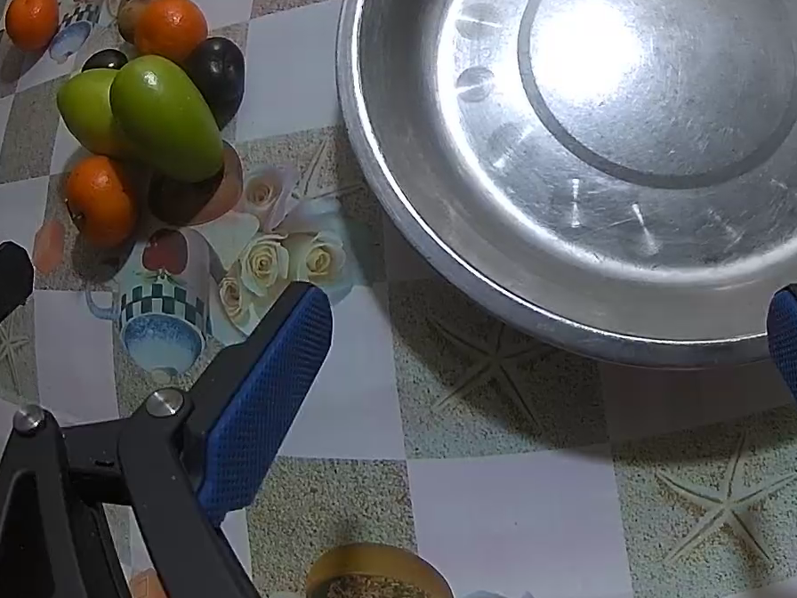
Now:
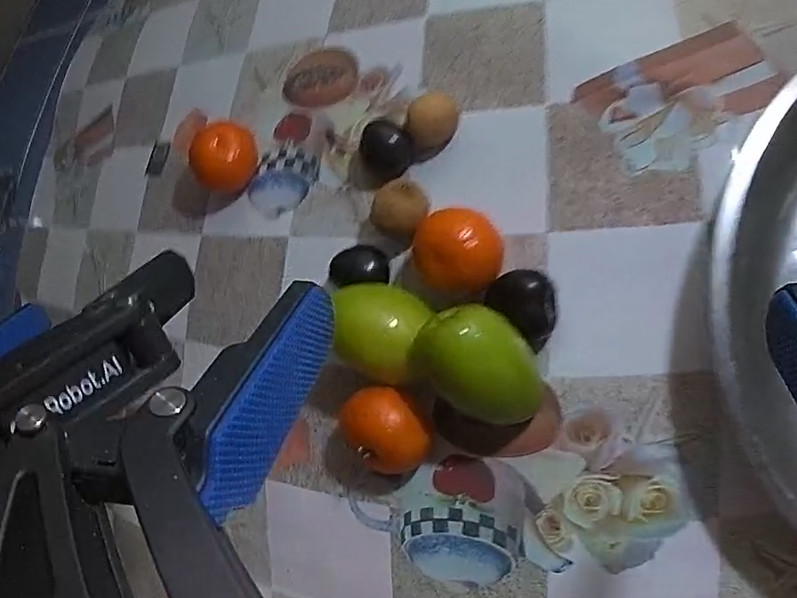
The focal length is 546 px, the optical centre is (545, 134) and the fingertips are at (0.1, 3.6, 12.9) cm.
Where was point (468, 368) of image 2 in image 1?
[145, 114]
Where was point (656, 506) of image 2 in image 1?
[322, 267]
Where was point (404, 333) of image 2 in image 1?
[107, 93]
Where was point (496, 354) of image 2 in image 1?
[168, 99]
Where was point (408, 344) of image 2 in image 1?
[109, 102]
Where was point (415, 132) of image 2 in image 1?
out of view
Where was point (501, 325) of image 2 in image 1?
[176, 74]
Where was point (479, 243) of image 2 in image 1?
[181, 20]
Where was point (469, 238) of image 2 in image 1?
[172, 15]
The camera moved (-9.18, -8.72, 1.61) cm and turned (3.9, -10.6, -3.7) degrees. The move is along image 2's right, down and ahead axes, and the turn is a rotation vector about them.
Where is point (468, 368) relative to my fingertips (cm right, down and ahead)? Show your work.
Same point in image 1: (145, 114)
Lens distortion: too large to triangulate
Estimated depth ≈ 16.9 cm
Right of the camera ≈ -2.6 cm
Down from the camera ≈ 7.8 cm
From the fingertips = (right, down, depth) - fingertips = (-2.6, 7.8, 16.9) - (0.1, 3.6, 12.9) = (-2.7, 4.2, 4.0) cm
If I closed now, would that point be between the fingertips? no
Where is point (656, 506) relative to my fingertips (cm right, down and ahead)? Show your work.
Same point in image 1: (322, 267)
Lens distortion: too large to triangulate
Estimated depth ≈ 17.1 cm
Right of the camera ≈ 4.3 cm
Down from the camera ≈ 14.3 cm
From the fingertips = (right, down, depth) - fingertips = (4.3, 14.3, 17.1) - (0.1, 3.6, 12.9) = (4.2, 10.7, 4.2) cm
If I closed now, would that point be between the fingertips? no
